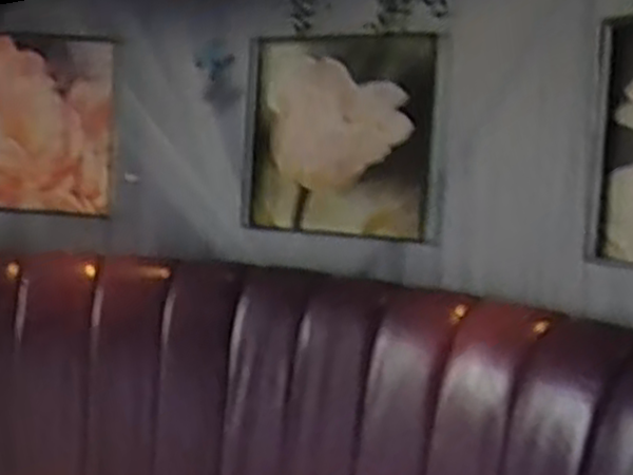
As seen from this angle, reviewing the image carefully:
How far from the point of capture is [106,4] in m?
1.988

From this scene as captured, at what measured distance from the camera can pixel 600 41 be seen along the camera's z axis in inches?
54.92

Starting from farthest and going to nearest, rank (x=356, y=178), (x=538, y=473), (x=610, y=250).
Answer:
(x=356, y=178) → (x=610, y=250) → (x=538, y=473)

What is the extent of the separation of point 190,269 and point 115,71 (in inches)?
21.09

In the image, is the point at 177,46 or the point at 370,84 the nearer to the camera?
the point at 370,84

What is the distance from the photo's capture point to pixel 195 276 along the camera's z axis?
1.990 meters

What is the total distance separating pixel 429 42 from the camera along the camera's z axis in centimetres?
169.2

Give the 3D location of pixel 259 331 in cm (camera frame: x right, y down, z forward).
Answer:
(-13.3, 21.7, 188.1)

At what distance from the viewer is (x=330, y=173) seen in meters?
1.894

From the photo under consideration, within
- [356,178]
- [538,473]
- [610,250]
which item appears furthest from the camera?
[356,178]

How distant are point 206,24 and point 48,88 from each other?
0.462 meters

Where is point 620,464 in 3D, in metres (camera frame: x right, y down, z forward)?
(0.476, 0.356, 1.304)

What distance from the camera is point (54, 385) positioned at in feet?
6.586

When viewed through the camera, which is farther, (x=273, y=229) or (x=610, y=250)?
(x=273, y=229)

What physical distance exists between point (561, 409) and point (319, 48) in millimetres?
940

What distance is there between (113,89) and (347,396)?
967mm

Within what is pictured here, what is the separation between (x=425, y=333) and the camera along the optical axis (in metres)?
1.697

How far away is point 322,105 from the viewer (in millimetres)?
1871

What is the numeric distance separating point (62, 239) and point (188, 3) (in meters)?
0.708

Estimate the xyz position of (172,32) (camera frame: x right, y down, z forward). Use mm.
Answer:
(-350, -499, 1977)

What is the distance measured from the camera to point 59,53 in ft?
6.699

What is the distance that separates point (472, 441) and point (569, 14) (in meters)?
0.803
